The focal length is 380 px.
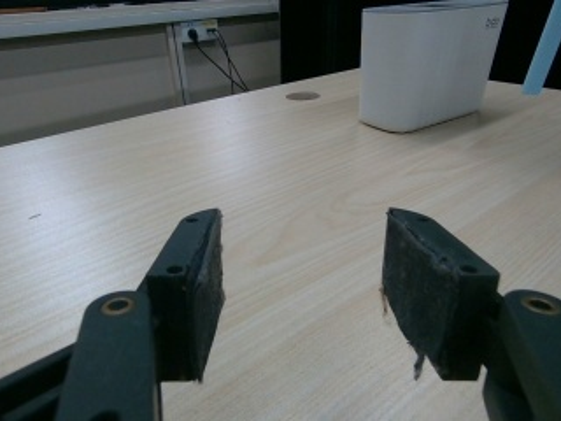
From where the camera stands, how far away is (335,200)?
0.905 feet

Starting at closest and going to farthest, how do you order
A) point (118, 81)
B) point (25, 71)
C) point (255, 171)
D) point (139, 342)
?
point (139, 342) < point (255, 171) < point (25, 71) < point (118, 81)

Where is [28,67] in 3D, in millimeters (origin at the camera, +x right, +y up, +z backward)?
(-895, 508, -1327)

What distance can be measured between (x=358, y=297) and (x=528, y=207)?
154 millimetres

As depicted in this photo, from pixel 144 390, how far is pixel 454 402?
0.438 ft

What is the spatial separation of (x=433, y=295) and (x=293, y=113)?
414mm

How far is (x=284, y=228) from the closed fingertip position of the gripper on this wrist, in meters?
0.133

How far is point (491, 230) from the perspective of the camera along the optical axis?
23.9 centimetres

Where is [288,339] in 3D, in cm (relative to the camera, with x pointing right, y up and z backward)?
(0.3, -5.7, -17.0)

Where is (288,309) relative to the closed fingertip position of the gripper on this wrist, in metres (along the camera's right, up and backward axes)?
(-0.004, -0.041, -0.071)

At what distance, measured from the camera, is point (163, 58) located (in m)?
1.572

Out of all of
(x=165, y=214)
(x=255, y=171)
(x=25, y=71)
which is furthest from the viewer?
(x=25, y=71)

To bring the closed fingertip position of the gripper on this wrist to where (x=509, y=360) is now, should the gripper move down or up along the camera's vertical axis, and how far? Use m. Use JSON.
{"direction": "down", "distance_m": 0.019}

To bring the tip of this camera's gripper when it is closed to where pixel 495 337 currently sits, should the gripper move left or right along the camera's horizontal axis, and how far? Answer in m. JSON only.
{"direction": "right", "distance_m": 0.032}

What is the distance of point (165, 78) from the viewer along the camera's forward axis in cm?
161.0

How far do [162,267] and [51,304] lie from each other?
156 millimetres

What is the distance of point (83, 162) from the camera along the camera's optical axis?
13.99 inches

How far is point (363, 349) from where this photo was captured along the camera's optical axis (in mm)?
164

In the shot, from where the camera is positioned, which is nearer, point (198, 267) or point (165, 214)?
point (198, 267)

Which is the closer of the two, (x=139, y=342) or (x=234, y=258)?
(x=139, y=342)

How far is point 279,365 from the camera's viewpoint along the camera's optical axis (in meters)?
0.158

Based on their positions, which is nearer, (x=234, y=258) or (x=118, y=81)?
(x=234, y=258)

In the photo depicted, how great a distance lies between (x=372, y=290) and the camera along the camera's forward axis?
19.5cm

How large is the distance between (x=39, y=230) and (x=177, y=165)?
12.4cm

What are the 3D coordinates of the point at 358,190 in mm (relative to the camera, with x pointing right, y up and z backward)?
(59, 15, -289)

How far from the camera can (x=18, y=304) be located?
19.3 centimetres

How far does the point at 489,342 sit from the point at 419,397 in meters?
0.088
